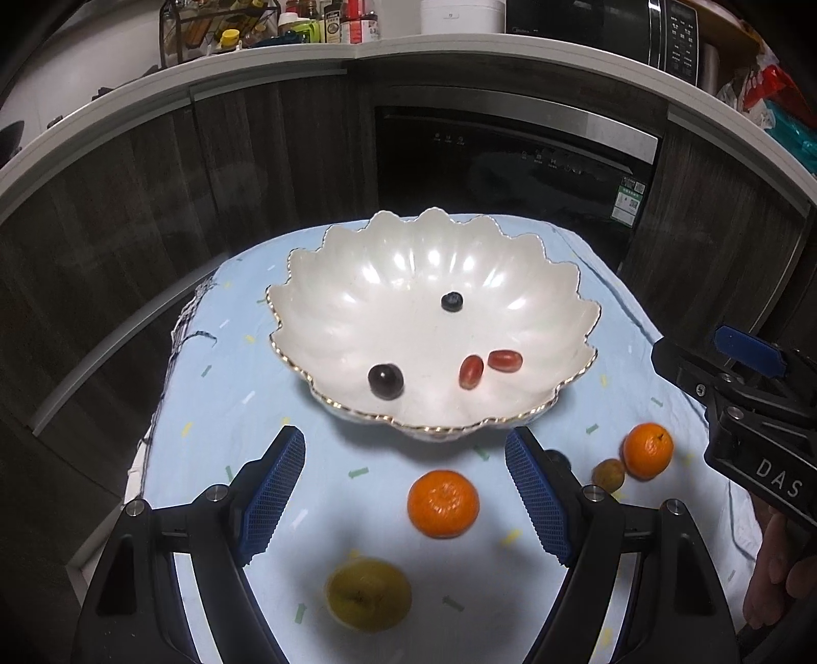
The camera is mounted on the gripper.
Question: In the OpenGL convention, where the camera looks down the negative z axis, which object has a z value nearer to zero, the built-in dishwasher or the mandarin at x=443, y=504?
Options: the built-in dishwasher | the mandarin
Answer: the mandarin

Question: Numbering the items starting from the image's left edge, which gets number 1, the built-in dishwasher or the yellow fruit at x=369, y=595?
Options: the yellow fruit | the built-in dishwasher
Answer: the yellow fruit

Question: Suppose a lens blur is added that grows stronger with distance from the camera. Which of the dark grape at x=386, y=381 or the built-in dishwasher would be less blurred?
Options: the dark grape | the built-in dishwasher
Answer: the dark grape

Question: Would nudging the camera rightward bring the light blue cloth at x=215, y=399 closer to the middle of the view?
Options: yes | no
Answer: no

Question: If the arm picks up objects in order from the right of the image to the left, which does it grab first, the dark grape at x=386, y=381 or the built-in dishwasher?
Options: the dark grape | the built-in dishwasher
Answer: the built-in dishwasher

